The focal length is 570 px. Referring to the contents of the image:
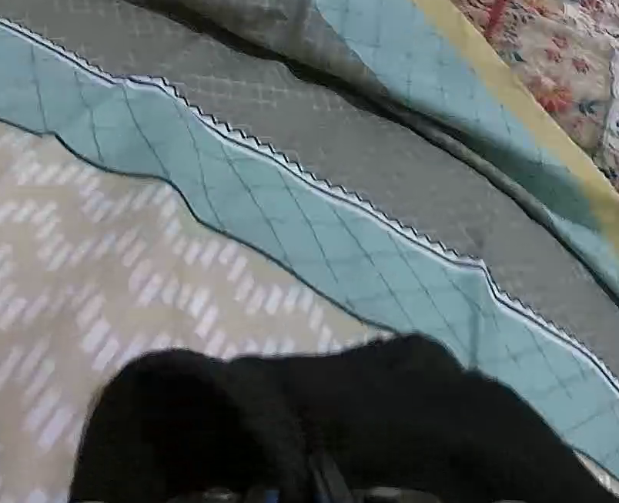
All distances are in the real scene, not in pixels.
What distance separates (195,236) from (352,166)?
0.142m

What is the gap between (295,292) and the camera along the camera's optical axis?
25.3cm

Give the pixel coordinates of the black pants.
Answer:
(328, 420)

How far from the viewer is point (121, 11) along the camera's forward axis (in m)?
0.378

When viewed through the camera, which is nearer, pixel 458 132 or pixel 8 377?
pixel 8 377

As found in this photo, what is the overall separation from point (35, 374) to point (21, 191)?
9.2 cm

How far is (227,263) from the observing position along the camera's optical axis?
0.245 meters

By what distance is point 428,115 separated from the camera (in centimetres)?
41.5

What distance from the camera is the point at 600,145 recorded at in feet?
1.431

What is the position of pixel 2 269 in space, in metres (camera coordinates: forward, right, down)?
(0.189, -0.112, 0.004)

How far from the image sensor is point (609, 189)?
1.403 ft

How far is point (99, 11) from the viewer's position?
367mm

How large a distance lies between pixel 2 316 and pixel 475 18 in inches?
16.52

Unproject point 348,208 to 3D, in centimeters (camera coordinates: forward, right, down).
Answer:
(32.2, 2.2, -2.4)

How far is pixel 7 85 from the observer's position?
269mm

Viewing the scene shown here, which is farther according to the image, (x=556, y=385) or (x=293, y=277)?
(x=556, y=385)

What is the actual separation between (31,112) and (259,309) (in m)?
0.157

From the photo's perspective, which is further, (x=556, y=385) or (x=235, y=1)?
(x=235, y=1)
